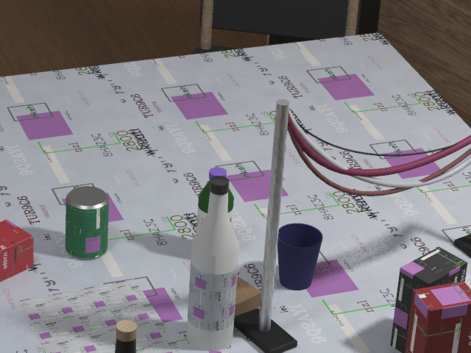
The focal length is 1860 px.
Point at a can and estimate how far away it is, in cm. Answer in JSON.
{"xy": [87, 222], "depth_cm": 319.0}
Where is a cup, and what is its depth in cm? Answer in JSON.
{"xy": [298, 254], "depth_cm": 314.2}
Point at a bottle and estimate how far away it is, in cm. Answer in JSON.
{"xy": [213, 274], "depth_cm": 295.0}
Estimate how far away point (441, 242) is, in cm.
335.3
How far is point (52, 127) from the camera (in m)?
3.627
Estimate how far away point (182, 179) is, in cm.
348.6
